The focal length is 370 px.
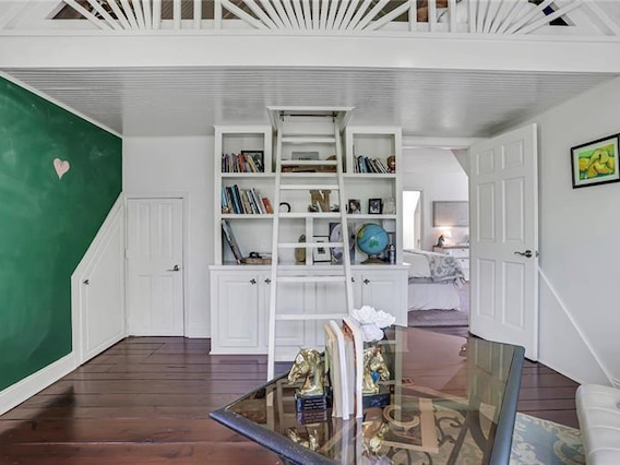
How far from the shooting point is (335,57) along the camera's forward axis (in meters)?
2.26

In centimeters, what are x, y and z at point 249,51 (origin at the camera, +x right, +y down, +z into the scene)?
(-37, -110, 225)

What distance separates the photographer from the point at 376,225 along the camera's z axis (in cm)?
356

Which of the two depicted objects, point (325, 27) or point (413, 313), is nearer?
point (325, 27)

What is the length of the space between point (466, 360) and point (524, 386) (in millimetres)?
1339

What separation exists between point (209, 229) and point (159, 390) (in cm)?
178

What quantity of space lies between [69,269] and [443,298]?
4.30 m

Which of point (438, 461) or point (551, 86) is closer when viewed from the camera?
point (438, 461)

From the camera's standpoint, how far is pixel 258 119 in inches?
133

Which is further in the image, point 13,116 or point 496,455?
point 13,116

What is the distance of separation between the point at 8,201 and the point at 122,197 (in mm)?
1532

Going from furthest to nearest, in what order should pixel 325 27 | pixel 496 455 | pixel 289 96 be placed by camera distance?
pixel 289 96, pixel 325 27, pixel 496 455

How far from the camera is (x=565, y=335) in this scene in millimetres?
2918

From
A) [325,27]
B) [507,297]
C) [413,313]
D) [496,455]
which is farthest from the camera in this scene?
[413,313]

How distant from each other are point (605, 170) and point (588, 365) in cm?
140

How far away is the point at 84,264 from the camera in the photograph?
3.27 m

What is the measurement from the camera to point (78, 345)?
3.17m

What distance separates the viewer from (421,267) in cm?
489

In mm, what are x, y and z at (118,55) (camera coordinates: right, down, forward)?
(-1163, -1077, 2234)

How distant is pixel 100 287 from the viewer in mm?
3516

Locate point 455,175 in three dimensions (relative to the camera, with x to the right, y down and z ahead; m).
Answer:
(3.29, -1.29, 8.30)

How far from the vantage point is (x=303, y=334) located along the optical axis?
3.44 m

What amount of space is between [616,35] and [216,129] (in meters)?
3.13
